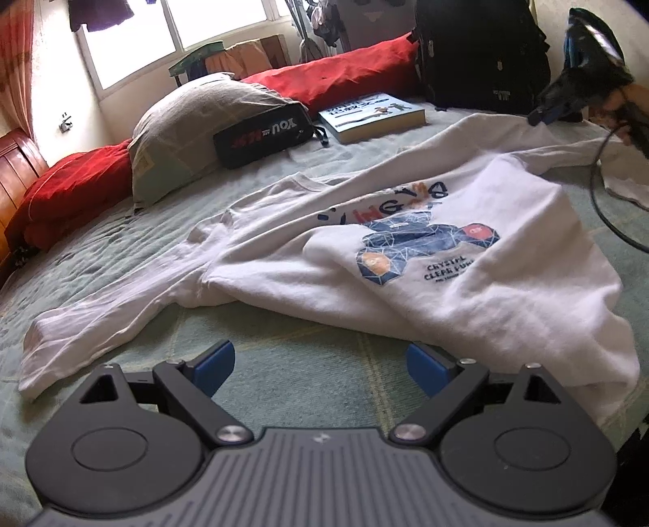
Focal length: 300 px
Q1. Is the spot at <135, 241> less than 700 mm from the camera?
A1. yes

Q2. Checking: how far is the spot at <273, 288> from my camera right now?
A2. approx. 233 mm

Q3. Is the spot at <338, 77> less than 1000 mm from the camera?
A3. yes

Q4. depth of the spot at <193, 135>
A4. approx. 576 mm

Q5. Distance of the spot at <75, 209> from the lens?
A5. approx. 657 mm

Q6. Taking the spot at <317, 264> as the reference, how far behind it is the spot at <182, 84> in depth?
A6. approx. 1294 mm

